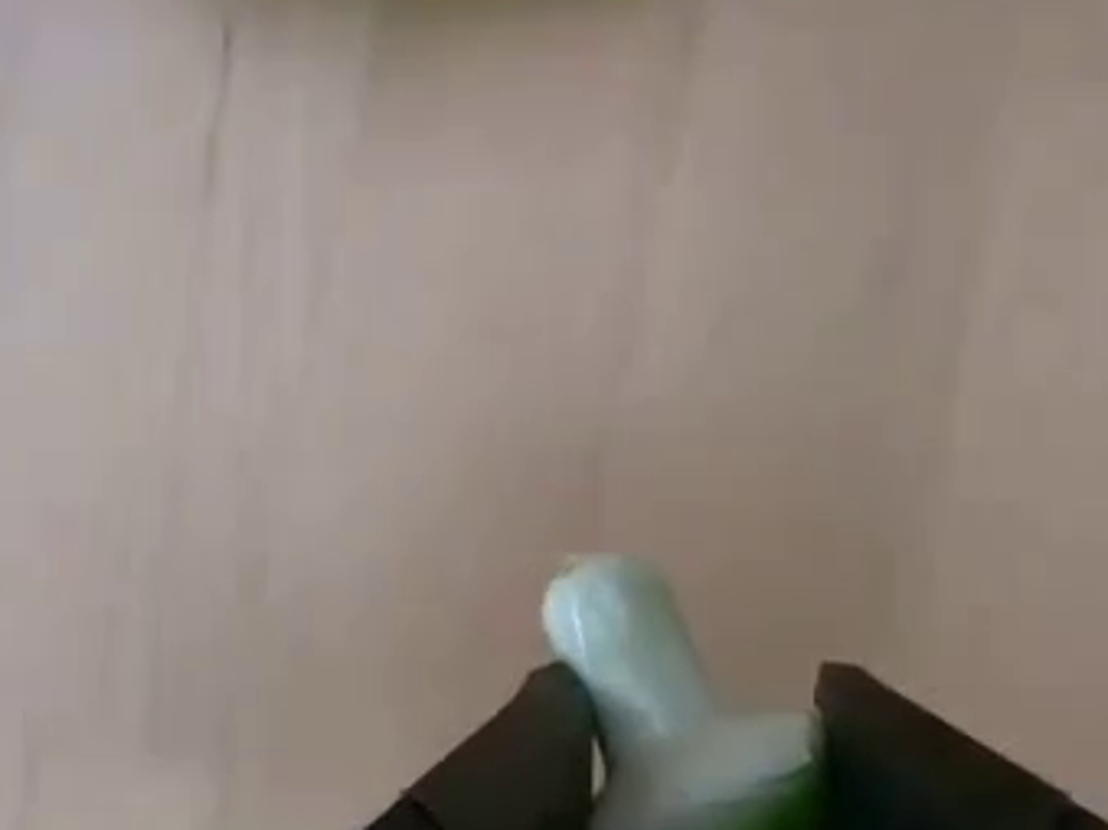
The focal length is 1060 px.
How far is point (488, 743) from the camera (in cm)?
8.5
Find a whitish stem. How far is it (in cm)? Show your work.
Position in the image: (609, 619)
Edges: (603, 748), (813, 712)
Span in pixels = sqrt((813 - 603)**2 + (748 - 712)**2) = 213 px
Real span ~ 1.9 cm
Depth = focal length * real span / span in pixels = 1060 * 1.9 / 213 = 9.5 cm
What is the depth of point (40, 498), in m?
0.150
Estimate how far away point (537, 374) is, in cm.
15.3
